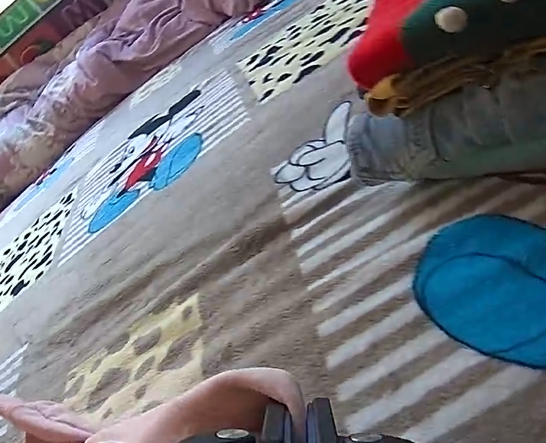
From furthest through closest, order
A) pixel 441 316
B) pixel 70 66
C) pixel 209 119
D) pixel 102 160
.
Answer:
pixel 70 66 > pixel 102 160 > pixel 209 119 > pixel 441 316

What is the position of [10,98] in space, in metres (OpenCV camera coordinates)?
(-0.762, -0.369, 1.511)

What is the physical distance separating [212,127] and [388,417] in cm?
52.1

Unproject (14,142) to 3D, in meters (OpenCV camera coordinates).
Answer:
(-0.676, -0.218, 1.383)

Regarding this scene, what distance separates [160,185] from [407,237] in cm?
40.6

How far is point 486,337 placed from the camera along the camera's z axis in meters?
0.232

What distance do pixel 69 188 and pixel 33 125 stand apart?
505 mm

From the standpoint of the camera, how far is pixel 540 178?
28.9cm

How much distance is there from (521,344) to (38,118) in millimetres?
1410

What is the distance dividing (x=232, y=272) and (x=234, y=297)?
0.028 meters

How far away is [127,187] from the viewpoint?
29.17 inches

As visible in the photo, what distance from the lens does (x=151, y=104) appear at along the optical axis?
1091mm

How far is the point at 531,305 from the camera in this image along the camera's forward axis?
0.750ft

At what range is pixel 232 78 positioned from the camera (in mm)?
838

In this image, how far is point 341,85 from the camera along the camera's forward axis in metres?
0.554

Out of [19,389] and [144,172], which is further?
[144,172]

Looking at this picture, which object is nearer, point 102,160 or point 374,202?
point 374,202

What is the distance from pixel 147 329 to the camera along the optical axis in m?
0.425

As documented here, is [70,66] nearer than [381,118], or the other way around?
[381,118]

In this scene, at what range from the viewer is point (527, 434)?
186 mm

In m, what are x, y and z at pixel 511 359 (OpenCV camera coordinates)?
(0.098, 0.055, 0.215)

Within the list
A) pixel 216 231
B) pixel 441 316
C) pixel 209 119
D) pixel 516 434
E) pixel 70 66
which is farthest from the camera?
pixel 70 66

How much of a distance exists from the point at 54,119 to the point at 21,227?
0.443 m
